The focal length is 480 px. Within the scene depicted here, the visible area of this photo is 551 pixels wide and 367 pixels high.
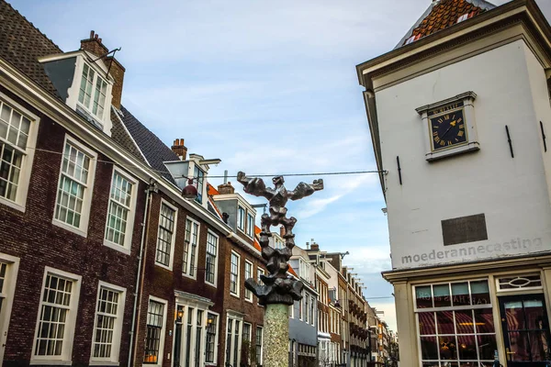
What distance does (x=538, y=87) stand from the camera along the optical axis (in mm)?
11688

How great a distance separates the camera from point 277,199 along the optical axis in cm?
804

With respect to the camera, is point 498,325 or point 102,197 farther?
point 102,197

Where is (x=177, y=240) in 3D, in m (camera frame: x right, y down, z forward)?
(-3.63, 2.13, 17.73)

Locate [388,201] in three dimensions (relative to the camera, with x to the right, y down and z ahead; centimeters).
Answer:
(300, 47, 1266)

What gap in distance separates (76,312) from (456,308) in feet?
30.3

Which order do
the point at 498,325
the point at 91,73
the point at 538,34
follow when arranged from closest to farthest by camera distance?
the point at 498,325 < the point at 538,34 < the point at 91,73

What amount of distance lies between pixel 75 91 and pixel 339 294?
42093 mm

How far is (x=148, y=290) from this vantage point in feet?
51.0

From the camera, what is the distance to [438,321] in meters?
10.9

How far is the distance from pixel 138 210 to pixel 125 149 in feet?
6.71

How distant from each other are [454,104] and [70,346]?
11.3 m

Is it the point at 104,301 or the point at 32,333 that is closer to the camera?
the point at 32,333

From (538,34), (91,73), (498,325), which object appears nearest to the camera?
(498,325)

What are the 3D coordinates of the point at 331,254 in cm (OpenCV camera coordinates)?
(666, 853, 5731)

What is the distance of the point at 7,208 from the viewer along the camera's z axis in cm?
1028

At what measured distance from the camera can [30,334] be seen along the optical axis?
10.7 metres

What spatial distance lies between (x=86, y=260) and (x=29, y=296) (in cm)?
213

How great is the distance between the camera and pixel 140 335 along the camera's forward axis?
14.8m

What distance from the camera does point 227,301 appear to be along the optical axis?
2161cm

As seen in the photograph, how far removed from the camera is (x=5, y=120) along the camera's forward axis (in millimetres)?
10562

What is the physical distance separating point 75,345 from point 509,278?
10.4 meters

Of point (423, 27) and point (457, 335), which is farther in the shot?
point (423, 27)
